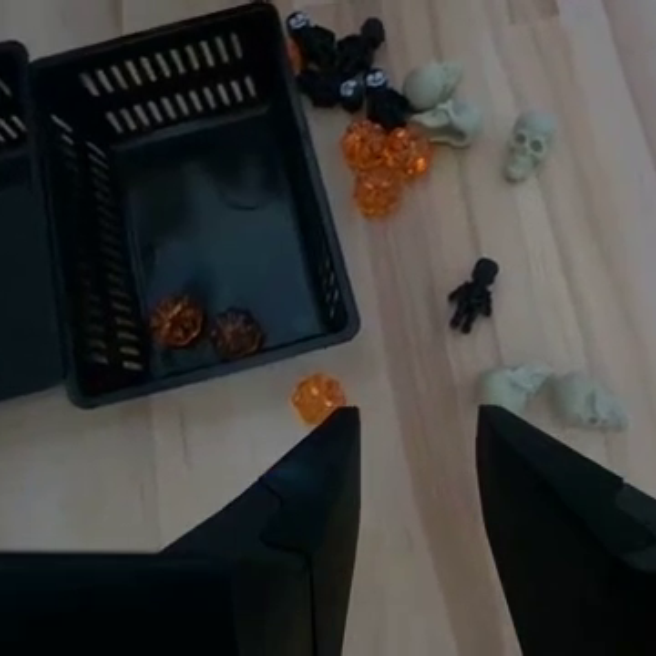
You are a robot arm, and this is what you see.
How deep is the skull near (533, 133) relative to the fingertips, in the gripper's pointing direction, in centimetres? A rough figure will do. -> 20 cm ahead.
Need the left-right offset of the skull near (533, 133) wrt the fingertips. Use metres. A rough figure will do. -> Best guess: 0.07 m to the right.
